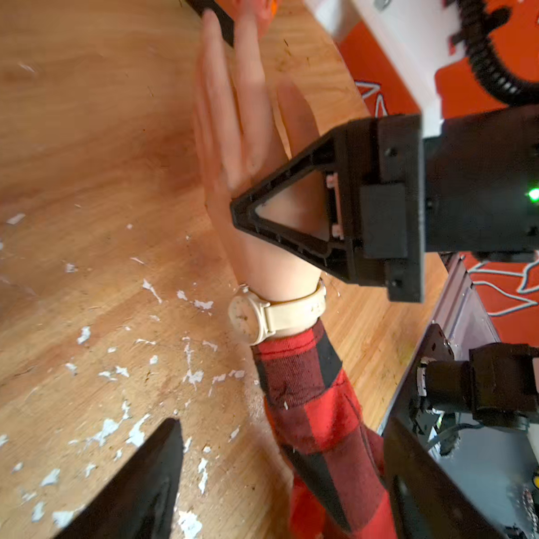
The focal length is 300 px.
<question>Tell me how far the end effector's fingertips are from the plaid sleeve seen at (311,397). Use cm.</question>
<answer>11.1</answer>
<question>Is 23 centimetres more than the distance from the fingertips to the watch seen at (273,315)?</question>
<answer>yes</answer>
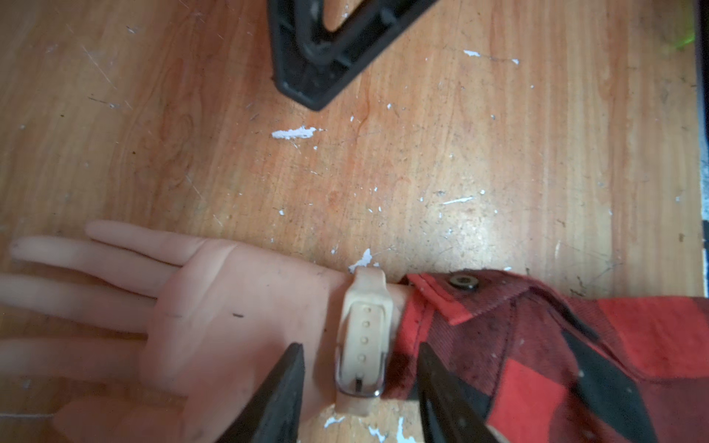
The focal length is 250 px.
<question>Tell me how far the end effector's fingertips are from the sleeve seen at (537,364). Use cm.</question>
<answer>7.5</answer>
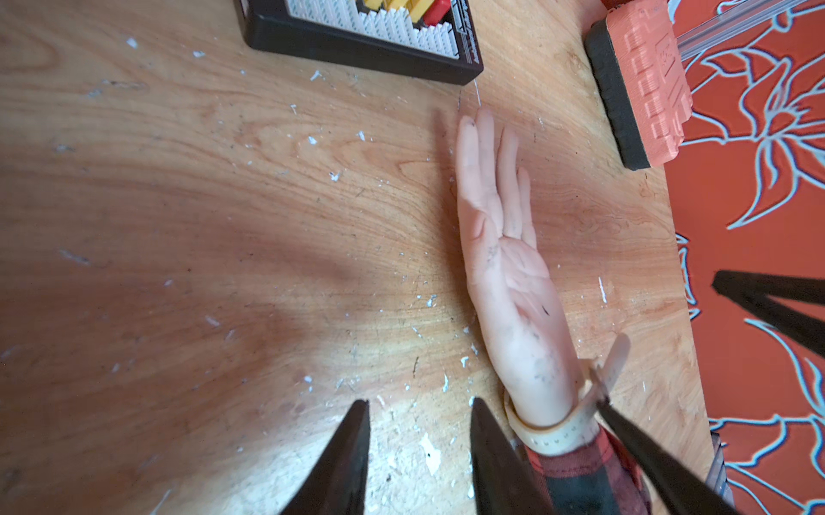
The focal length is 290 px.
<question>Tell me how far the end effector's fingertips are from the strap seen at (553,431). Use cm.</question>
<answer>11.4</answer>
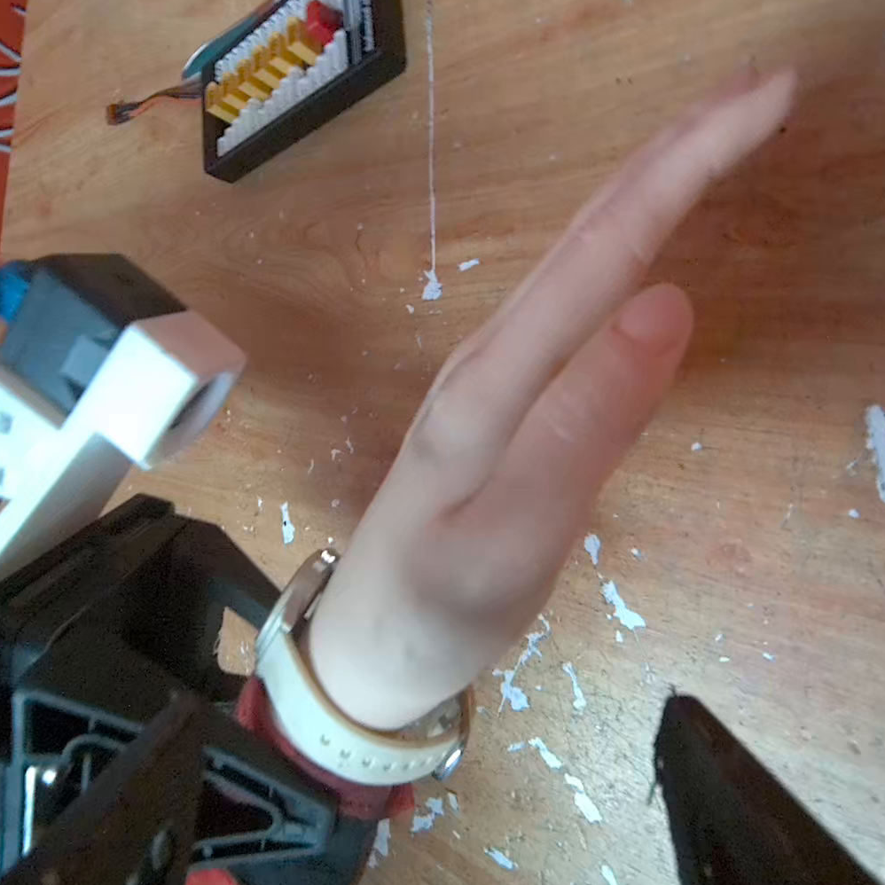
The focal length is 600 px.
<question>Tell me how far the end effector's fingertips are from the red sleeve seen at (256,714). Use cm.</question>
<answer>6.9</answer>
